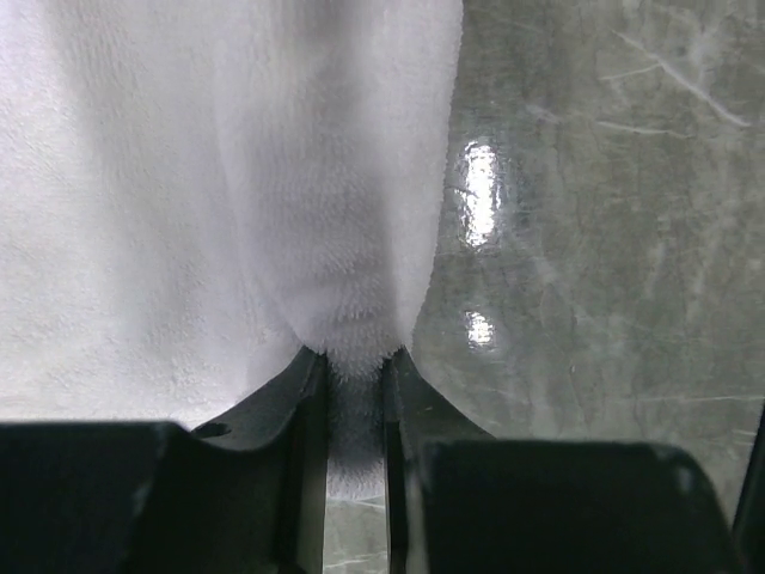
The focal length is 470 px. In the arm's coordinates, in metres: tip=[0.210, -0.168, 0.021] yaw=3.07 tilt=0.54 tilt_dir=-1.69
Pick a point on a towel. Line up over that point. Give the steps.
Towel: at (221, 168)
Going straight down, the gripper lands at: (362, 345)
Error right in the picture ≈ -0.040 m
Error up in the picture ≈ 0.054 m
Picture right, in the arm's axes = (cos(yaw), sin(yaw)) = (cos(3.07), sin(3.07)) = (-0.997, 0.072)
Picture up, in the arm's axes = (-sin(yaw), cos(yaw)) = (-0.072, -0.997)
Move = error right · picture right + error up · picture up = -0.040 · (-0.997, 0.072) + 0.054 · (-0.072, -0.997) = (0.036, -0.057) m
Goal = tip + move = (0.210, -0.168) + (0.036, -0.057) = (0.246, -0.225) m
Distance to move = √(0.036² + (-0.057)²) = 0.067 m
Lined up before moving (within 0.02 m)? 0.067 ≥ 0.02, so no
